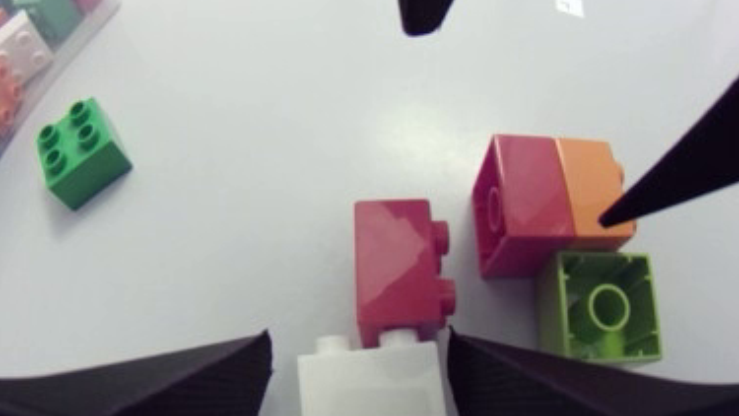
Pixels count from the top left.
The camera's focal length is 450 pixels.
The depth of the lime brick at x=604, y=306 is 4.4 inches.
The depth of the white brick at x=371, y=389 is 3.5 inches.
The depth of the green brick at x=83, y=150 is 5.5 inches.
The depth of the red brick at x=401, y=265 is 4.1 inches.
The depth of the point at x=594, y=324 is 4.1 inches.
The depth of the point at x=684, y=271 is 5.2 inches.
